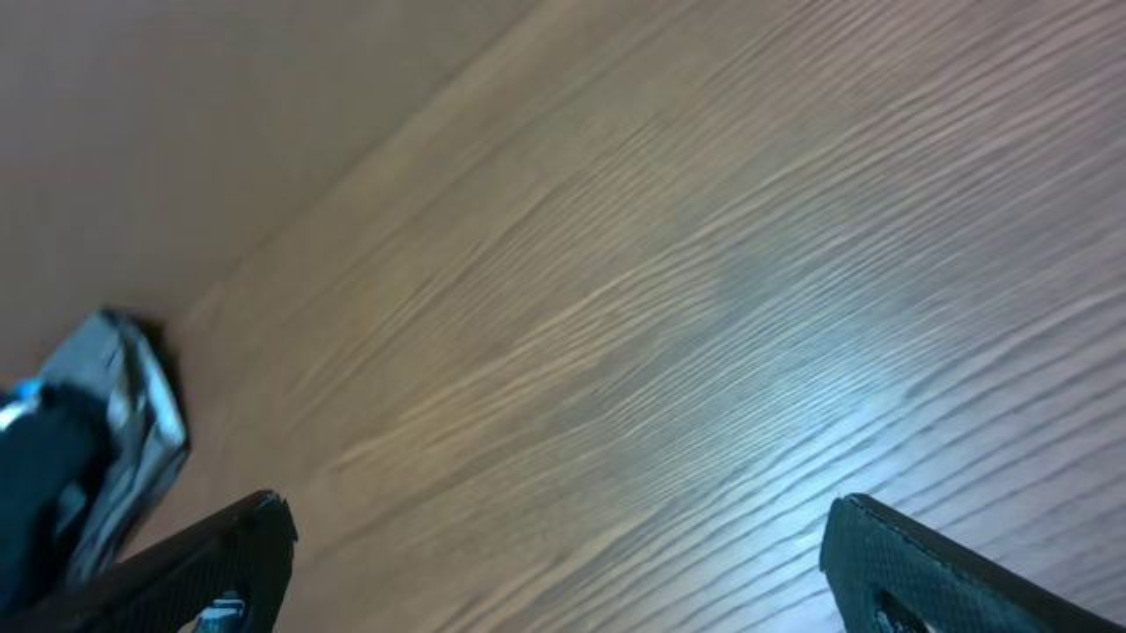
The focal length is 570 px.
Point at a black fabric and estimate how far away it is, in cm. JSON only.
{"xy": [57, 454], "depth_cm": 59.9}
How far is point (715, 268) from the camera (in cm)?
38.8
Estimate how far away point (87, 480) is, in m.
0.61
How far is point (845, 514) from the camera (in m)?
0.09
